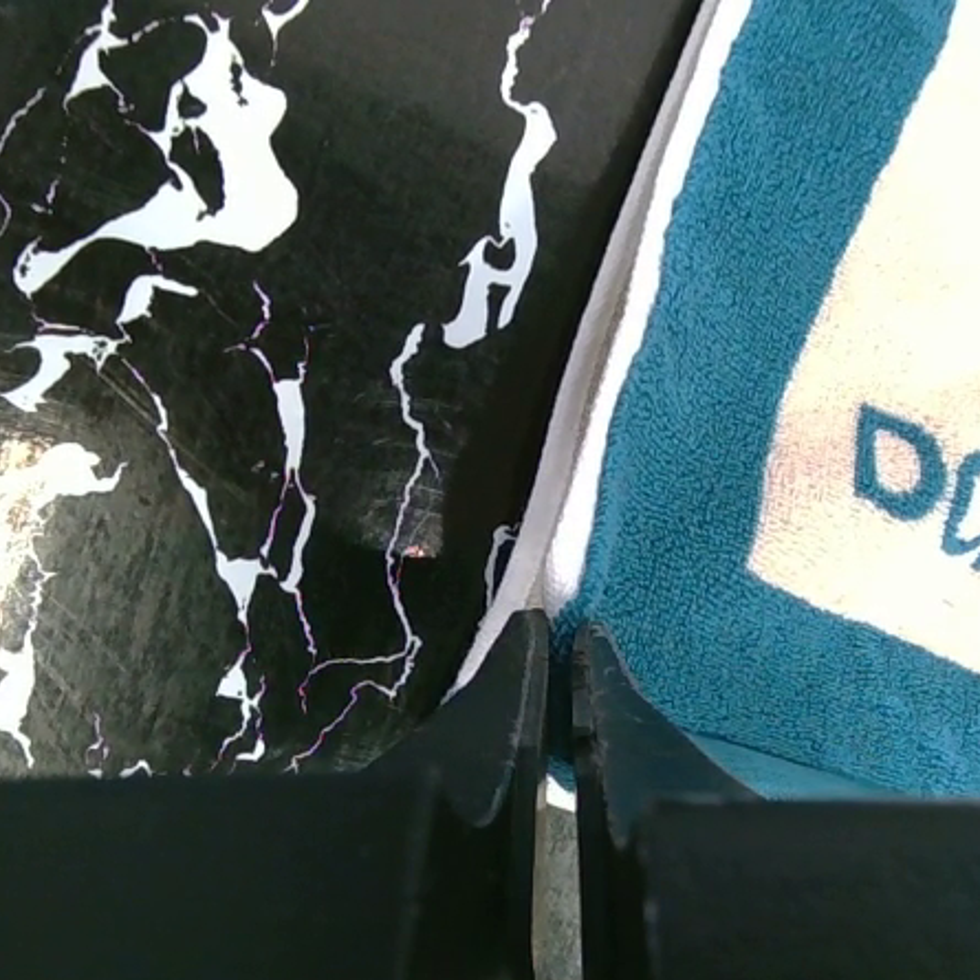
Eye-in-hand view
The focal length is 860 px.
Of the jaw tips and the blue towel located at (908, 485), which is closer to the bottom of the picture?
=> the jaw tips
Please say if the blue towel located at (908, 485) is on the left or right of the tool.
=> right
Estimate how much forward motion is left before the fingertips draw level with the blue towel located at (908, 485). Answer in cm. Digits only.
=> 6.1
